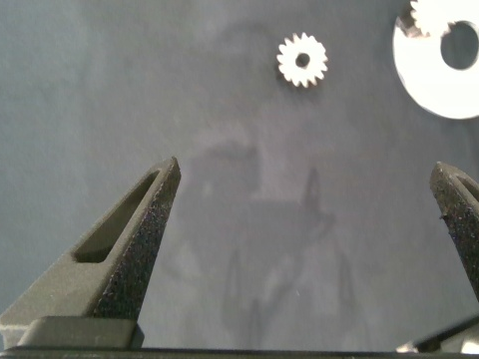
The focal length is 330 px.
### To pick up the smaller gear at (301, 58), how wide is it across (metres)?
0.039

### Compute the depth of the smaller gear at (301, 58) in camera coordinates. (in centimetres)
28.3

